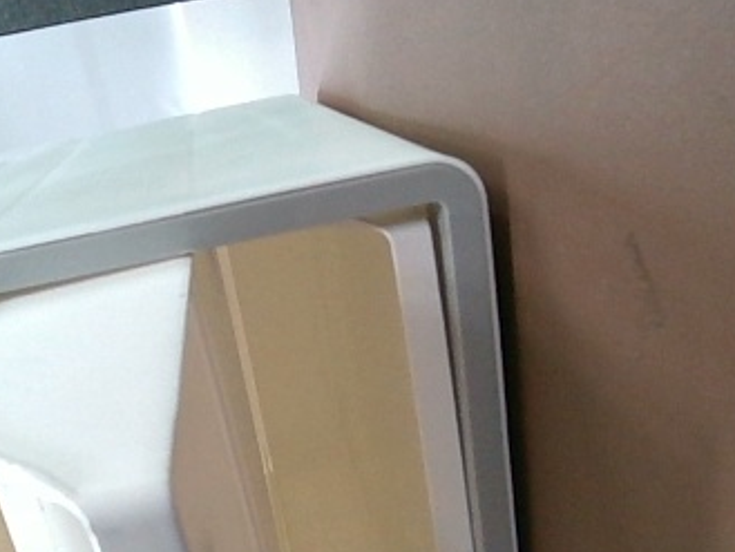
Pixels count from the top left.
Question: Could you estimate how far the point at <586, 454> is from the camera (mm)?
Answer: 225 millimeters

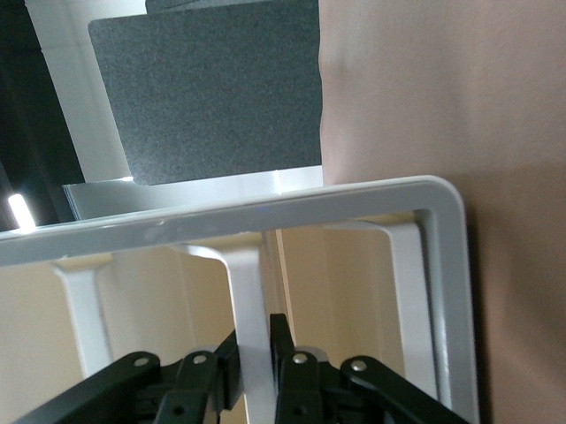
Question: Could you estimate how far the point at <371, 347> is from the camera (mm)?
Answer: 169 millimeters

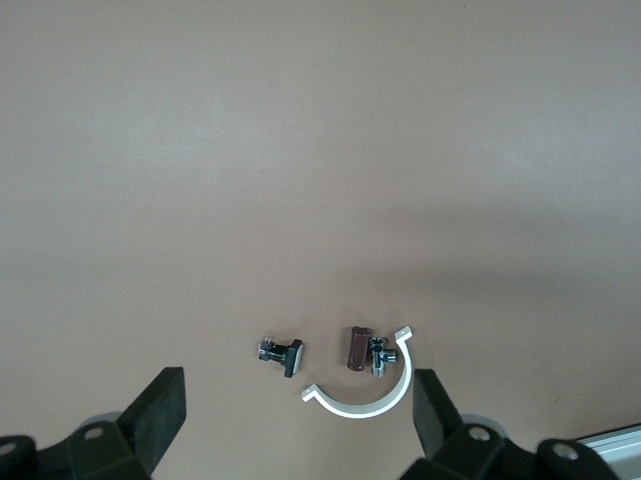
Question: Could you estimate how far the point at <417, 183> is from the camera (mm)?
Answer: 562 millimeters

